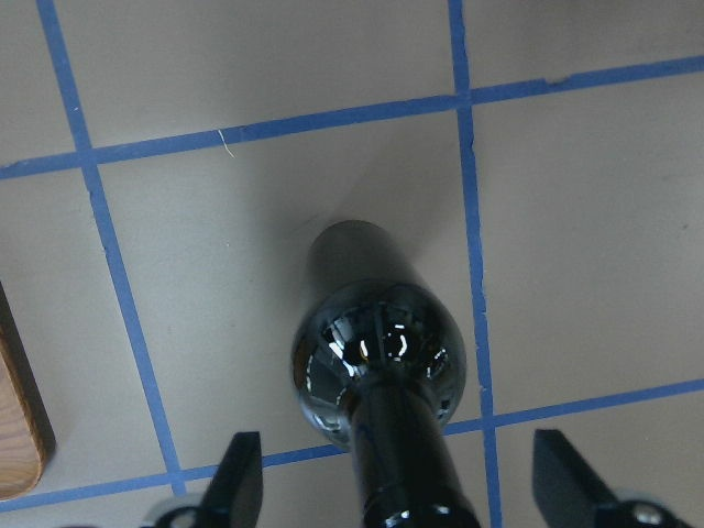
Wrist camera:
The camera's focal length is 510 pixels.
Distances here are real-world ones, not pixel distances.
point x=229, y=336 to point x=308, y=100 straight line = 0.169 m
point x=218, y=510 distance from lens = 0.111 m
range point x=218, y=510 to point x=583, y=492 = 0.082 m
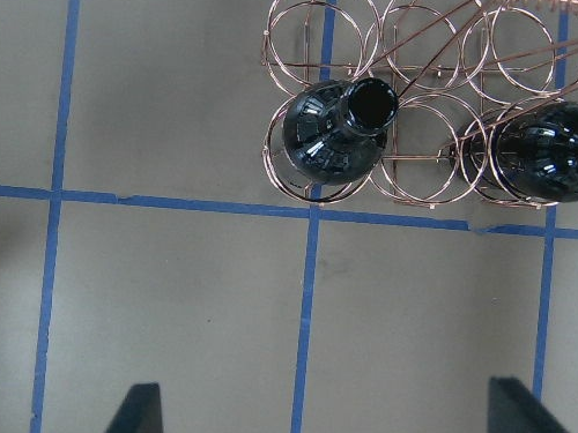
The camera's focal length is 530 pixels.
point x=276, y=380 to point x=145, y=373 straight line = 0.125 m
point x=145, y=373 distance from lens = 0.513 m
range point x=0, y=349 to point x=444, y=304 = 0.425 m
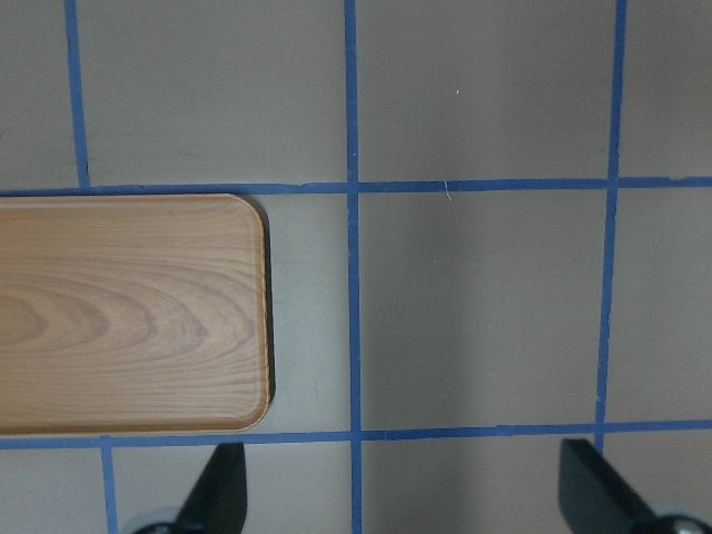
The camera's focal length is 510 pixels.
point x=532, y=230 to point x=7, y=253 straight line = 0.486 m
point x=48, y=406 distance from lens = 0.491 m
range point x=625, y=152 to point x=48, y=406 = 0.595 m
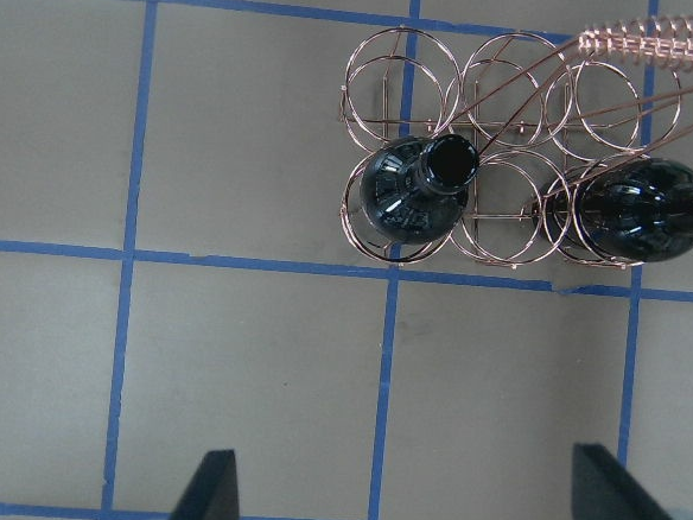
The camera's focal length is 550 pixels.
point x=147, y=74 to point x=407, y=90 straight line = 0.241 m
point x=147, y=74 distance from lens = 0.507 m
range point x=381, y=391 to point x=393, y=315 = 0.072 m
